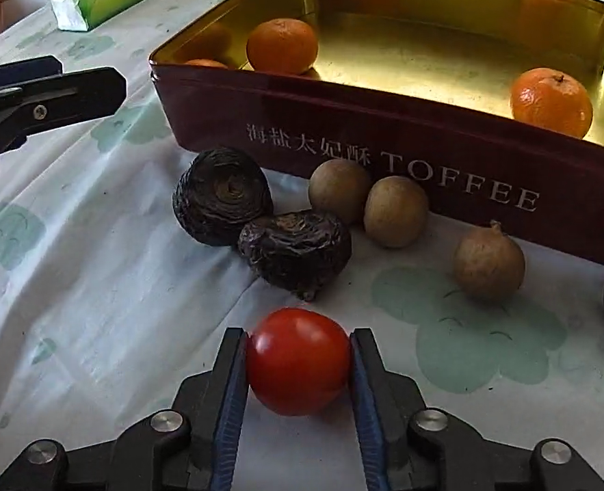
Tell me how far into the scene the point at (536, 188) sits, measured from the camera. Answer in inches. I'd say 5.1 inches.
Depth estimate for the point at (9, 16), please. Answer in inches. It's about 69.1 inches away.
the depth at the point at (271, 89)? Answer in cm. 15.4 centimeters, roughly.
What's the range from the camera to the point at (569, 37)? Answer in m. Approximately 0.215 meters.
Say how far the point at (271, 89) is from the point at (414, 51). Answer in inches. Straight line: 5.4 inches.
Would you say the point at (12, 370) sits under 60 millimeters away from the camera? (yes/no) No.
